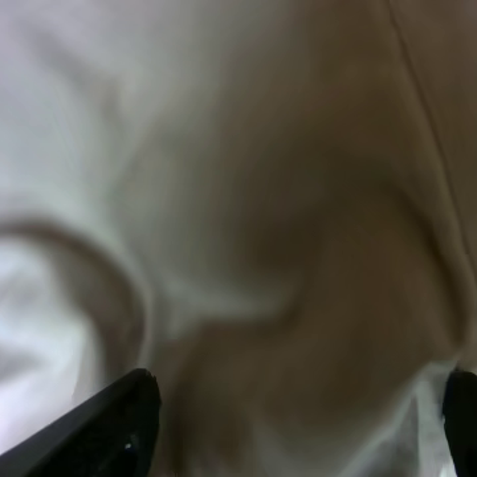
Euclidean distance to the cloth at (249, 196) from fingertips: 4.6cm
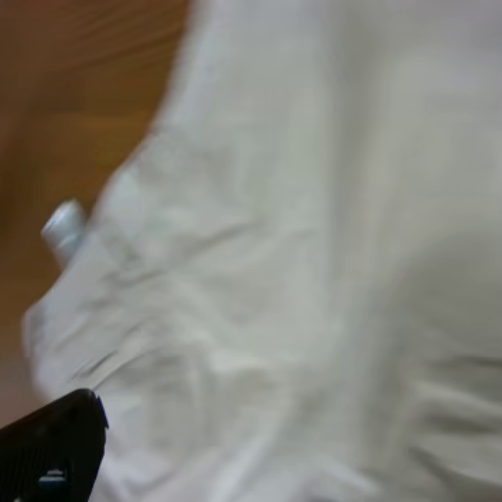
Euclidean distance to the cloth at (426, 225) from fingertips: 18.5cm
